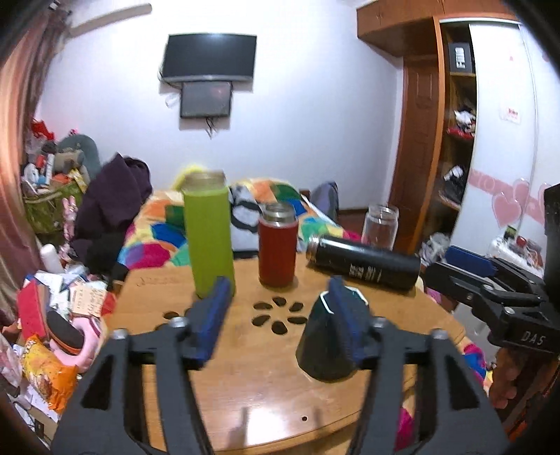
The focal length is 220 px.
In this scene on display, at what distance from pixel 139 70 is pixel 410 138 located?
271.9 centimetres

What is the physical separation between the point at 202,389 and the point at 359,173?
238.8 cm

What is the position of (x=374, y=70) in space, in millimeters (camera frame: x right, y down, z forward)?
(1033, -1713, 1734)

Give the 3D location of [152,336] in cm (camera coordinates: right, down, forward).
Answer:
(-5.0, 4.3, 6.5)

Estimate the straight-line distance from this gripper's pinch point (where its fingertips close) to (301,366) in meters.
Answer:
0.14

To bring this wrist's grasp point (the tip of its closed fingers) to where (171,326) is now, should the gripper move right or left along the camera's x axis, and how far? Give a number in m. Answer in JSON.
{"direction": "left", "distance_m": 0.044}

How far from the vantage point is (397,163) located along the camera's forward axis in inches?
86.65

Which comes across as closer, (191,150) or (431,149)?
(191,150)

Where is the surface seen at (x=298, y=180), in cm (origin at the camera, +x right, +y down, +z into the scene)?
(17.3, -43.2, 201.3)

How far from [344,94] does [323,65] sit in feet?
1.21

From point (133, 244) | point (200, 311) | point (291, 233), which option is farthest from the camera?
point (133, 244)

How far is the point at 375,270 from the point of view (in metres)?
0.33

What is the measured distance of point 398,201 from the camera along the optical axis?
2.26 m

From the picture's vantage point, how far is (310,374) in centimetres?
18.9

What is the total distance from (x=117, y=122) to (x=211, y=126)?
0.82m

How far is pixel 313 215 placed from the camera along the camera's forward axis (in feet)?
2.92

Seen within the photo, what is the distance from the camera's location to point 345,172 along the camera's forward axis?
2.15 meters

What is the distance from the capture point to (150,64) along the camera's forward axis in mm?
1101

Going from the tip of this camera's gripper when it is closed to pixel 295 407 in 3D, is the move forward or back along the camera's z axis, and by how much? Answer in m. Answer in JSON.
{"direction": "forward", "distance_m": 0.023}

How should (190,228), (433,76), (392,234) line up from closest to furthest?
(190,228) → (392,234) → (433,76)

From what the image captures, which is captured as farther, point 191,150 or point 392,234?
point 191,150

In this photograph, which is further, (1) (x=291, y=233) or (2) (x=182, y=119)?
(2) (x=182, y=119)

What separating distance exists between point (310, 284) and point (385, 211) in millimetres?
199

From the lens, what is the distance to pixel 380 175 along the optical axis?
7.676ft

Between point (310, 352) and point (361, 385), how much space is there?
0.07 meters

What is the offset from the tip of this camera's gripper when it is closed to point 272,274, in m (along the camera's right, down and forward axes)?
(-0.012, 0.040, 0.200)

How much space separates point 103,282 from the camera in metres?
0.53
